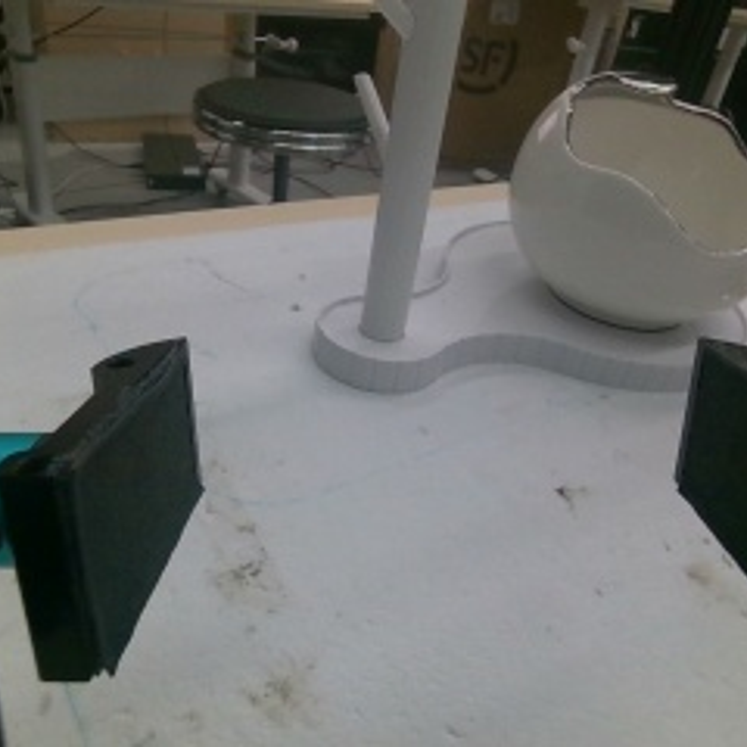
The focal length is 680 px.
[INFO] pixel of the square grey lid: No square grey lid in view
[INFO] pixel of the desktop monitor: No desktop monitor in this image
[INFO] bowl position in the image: (652, 200)
